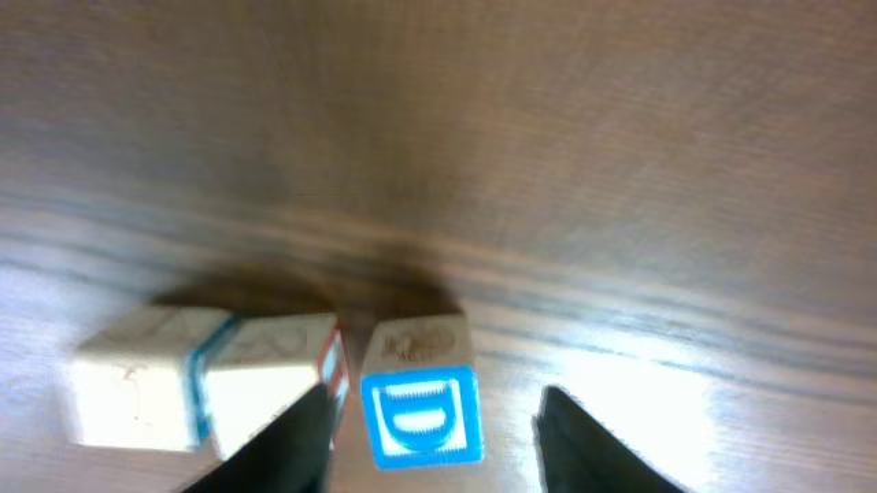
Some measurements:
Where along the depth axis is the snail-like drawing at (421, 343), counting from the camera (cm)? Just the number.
12.4

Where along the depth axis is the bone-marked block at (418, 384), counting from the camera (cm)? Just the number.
11.1

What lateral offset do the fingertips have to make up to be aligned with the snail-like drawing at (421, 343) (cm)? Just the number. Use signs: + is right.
-0.4

